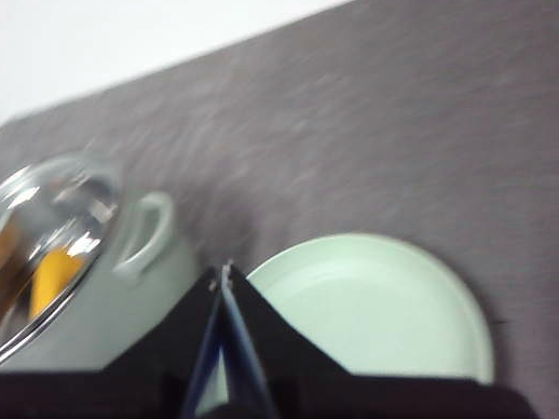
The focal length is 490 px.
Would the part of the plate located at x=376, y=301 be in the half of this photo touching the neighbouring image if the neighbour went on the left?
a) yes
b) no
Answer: b
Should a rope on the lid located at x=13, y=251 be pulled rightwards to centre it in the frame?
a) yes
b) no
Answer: a
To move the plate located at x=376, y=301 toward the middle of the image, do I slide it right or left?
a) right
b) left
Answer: b
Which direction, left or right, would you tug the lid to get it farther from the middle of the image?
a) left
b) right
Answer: a
